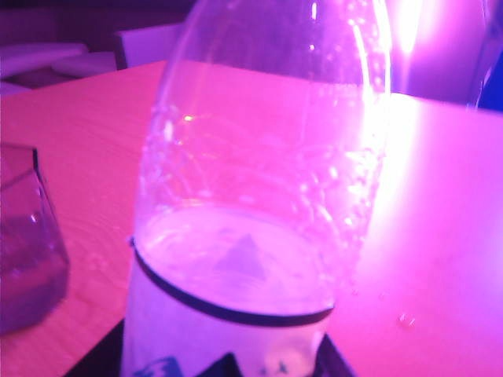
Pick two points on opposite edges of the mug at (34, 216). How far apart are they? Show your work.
Physical span ~ 11.5 cm
Opposite edges: (34, 148), (34, 324)
Span in pixels = 324 - 148 = 176 px
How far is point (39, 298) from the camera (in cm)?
24.2
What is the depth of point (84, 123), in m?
0.549
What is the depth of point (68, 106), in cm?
62.1
